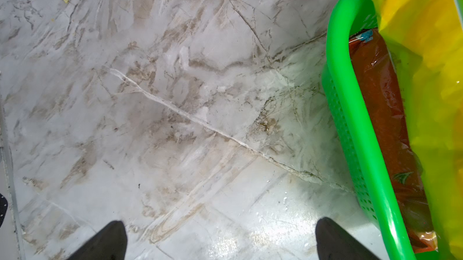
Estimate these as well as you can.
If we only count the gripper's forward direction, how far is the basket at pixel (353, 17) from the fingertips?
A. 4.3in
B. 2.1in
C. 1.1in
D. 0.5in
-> A
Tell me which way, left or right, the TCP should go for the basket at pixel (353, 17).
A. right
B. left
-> A
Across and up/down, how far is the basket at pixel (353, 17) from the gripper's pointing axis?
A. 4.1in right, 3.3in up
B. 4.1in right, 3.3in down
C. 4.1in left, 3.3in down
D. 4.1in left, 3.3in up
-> A
